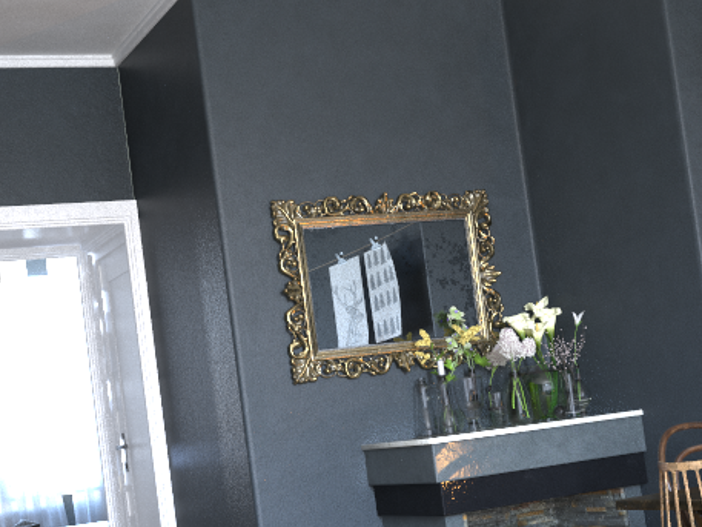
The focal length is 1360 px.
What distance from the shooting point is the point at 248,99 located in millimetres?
5752

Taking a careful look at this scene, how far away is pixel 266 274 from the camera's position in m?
5.66

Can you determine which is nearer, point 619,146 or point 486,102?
point 619,146

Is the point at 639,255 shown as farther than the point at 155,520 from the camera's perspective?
No

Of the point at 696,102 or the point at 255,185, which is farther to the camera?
the point at 255,185

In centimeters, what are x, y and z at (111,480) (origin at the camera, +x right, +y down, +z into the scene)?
(-130, 117, 730)

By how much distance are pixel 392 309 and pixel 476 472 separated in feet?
3.02

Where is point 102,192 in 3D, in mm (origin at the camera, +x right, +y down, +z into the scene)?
(-1204, -340, 6597)

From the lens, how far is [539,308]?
6.07 metres

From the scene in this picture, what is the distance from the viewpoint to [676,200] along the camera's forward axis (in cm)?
534

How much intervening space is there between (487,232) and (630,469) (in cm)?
126

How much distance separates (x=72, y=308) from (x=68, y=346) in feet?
1.05

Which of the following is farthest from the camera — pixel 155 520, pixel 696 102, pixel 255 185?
pixel 155 520

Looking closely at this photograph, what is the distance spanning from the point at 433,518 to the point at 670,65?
1970 mm

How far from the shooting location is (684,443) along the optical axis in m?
5.37

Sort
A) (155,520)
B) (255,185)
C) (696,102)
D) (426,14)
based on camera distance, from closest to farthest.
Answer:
(696,102) → (255,185) → (426,14) → (155,520)

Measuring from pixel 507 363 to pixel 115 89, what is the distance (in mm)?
2345

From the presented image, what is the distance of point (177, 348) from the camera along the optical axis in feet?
20.4

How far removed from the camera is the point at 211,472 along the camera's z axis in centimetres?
593

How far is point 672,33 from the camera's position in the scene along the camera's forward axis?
17.5 feet

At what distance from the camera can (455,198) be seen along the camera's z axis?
6062mm

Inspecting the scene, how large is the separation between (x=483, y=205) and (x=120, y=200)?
178cm

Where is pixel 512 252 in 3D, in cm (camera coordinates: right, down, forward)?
(73, -5, 618)
